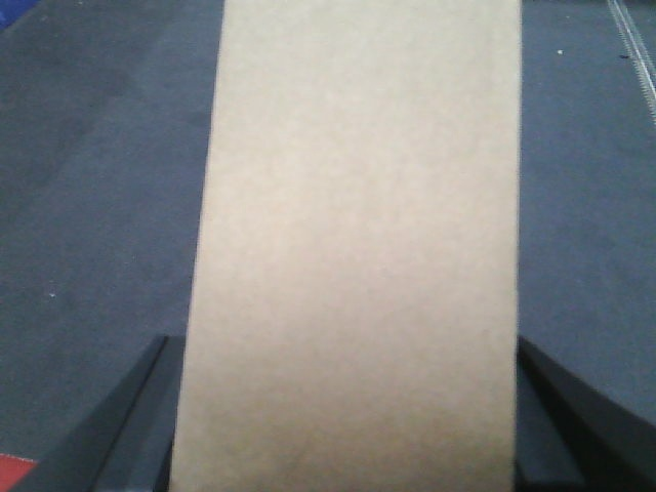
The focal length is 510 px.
How far back from the lens is pixel 579,409? Round it.
Roughly 8 cm
How much deeper does the dark grey textured conveyor belt at 93,204 sit in the image than the smooth tan elongated cardboard box at 359,204? Round it.
Roughly 46 cm
How far from the camera would you say pixel 546,371 is? Round it.
Roughly 9 cm
Along the viewing direction, how far away is pixel 493,177? Round it.
Roughly 8 cm
The smooth tan elongated cardboard box at 359,204 and pixel 204,359: distance? Round it.
Roughly 3 cm
